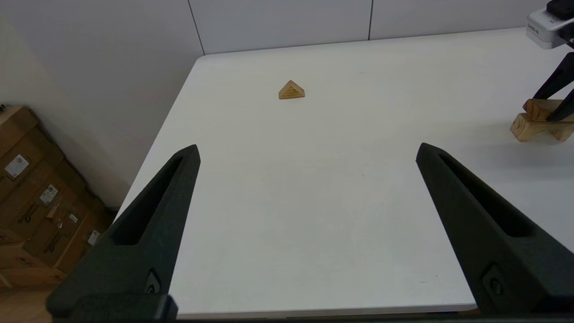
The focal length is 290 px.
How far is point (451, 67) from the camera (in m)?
0.561
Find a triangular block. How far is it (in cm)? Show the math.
Position in the image: (292, 91)
Edge pixels: (280, 90), (301, 88)
Size in the image = √((301 - 280)² + (90 - 88)²) = 21 px
Real size ≈ 3.9 cm
Distance = focal length × real size / size in the image = 290 × 3.9 / 21 = 53.9 cm
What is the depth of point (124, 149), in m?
0.927
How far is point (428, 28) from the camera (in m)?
0.667
